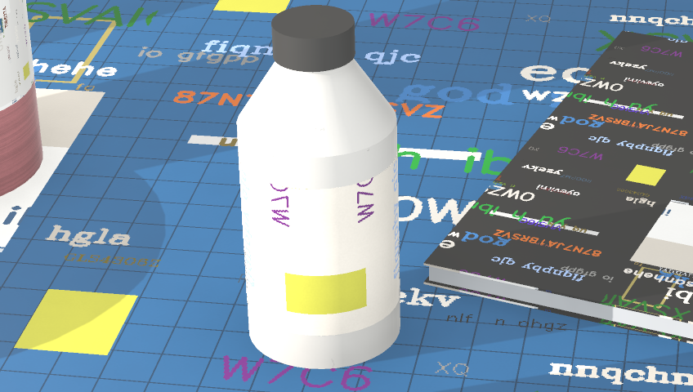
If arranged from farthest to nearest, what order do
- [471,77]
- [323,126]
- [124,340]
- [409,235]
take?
[471,77], [409,235], [124,340], [323,126]

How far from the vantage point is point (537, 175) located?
879 millimetres

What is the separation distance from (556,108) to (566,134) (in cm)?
2.7

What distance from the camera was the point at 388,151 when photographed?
2.438 feet

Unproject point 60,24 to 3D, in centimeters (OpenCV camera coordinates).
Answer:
(-14.9, -8.9, 105.8)

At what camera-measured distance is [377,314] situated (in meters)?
0.768

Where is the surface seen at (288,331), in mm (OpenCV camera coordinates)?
(-22, 51, 765)

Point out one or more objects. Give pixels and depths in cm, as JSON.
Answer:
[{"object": "bottle", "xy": [319, 199], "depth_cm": 73.4}]

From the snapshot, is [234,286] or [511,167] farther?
[511,167]

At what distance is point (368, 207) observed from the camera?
74.3cm

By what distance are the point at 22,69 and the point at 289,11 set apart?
0.626ft

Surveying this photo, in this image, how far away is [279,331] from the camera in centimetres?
76.8

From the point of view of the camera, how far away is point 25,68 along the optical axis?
0.892 metres

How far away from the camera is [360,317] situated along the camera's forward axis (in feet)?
2.503

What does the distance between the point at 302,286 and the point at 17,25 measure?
207 mm

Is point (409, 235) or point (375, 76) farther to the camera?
point (375, 76)

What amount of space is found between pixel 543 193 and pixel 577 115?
3.00 inches

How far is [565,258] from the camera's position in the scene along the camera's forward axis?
2.681ft
